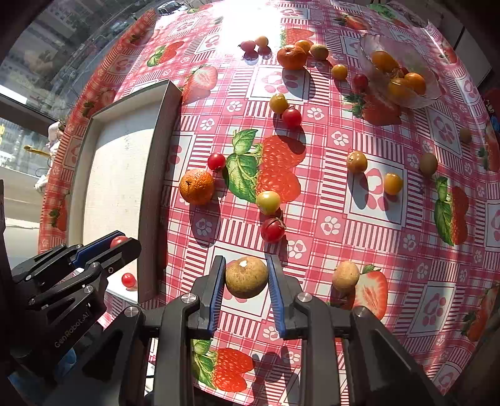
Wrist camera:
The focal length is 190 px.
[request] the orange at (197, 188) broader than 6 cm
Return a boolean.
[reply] False
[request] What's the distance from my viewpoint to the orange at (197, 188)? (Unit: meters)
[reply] 0.176 m
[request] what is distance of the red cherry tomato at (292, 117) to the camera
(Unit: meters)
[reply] 0.174 m
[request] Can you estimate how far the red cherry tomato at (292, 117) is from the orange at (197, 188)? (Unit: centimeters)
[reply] 11.9 cm
